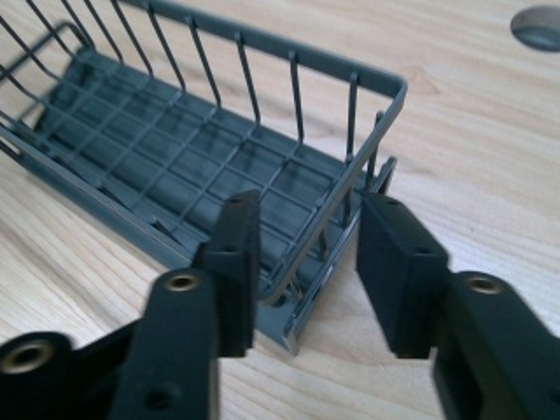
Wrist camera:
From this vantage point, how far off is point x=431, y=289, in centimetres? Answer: 7.4 cm
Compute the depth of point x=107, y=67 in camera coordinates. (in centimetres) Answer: 25.7 cm
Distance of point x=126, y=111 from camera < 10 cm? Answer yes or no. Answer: no
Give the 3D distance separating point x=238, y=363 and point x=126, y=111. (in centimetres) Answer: 17.2 cm
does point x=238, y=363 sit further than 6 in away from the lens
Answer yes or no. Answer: yes
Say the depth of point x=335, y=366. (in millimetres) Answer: 187 mm
